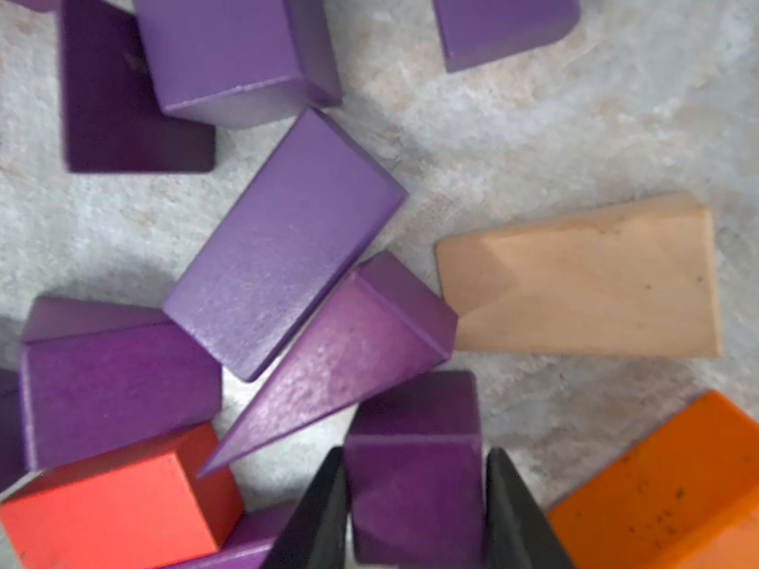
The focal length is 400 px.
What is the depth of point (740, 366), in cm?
10.1
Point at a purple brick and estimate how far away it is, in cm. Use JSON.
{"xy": [414, 445], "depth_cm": 8.2}
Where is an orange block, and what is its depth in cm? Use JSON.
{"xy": [115, 515], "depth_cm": 10.0}
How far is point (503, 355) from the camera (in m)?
0.104
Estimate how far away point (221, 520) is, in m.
0.109
